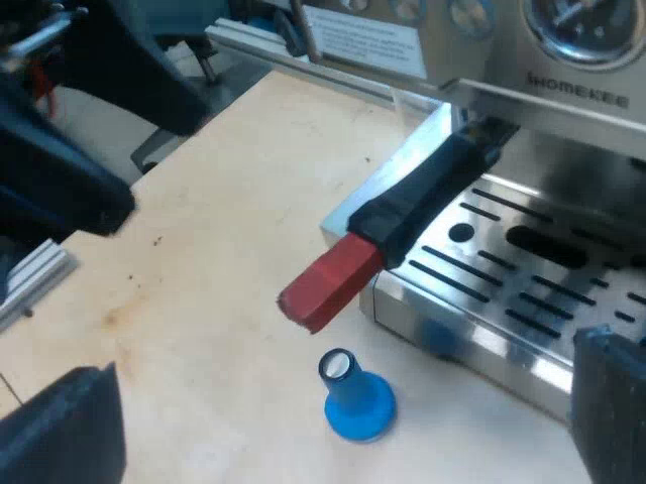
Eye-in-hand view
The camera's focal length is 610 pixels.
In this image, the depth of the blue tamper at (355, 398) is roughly 40.4 centimeters.
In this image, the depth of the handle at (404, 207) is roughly 28.9 centimeters.
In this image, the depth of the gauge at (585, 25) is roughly 20.8 centimeters.
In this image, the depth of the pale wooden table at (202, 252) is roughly 59.5 centimeters.
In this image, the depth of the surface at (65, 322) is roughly 58.4 centimeters.
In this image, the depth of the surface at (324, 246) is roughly 55.5 centimeters.
